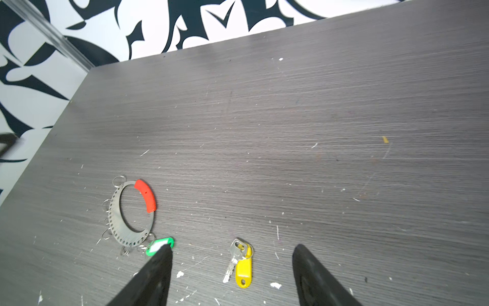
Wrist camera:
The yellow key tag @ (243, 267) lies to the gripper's right.
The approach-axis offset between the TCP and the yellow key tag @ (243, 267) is 78 millimeters.
